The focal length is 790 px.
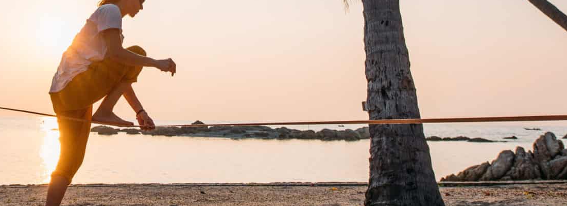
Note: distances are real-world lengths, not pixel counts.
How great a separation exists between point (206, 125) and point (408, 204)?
3031mm

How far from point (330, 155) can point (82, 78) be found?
57.1 feet

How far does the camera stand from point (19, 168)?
49.1 ft

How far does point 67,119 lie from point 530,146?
1249 cm

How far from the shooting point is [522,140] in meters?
37.5

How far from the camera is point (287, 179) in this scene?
13.2m

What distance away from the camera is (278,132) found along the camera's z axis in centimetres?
3473

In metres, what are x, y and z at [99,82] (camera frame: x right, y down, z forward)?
(-1.02, -0.11, 4.33)

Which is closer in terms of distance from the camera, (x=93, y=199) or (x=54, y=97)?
(x=54, y=97)

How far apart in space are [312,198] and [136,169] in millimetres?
8080

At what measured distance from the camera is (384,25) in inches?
248

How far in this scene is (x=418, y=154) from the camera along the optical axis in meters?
6.34

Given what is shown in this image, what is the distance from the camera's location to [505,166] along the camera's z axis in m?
14.5

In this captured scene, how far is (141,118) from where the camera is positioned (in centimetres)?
437

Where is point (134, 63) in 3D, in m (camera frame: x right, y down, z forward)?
(-0.80, -0.21, 4.19)

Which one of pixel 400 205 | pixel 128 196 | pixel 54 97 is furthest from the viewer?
pixel 128 196

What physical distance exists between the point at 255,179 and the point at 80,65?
348 inches

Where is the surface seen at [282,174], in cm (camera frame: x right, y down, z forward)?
(-4, 127, 1446)

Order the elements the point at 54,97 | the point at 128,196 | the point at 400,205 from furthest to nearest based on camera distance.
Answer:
the point at 128,196
the point at 400,205
the point at 54,97

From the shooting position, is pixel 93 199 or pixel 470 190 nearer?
pixel 93 199

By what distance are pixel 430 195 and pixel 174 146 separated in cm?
1926

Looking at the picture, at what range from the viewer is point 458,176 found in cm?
1474
